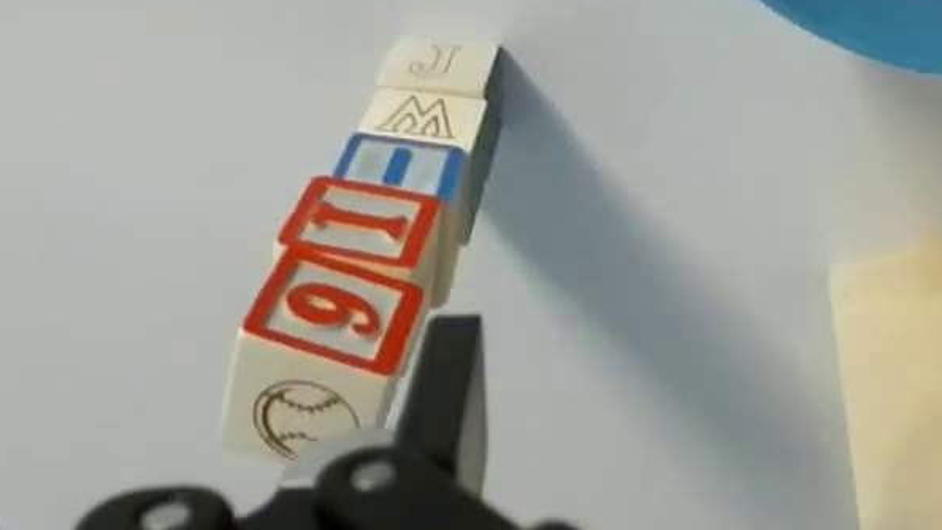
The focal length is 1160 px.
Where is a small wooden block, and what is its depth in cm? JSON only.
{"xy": [432, 67], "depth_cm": 32.9}
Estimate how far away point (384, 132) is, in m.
0.30
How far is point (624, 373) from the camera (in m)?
0.41
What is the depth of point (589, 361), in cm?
41.1
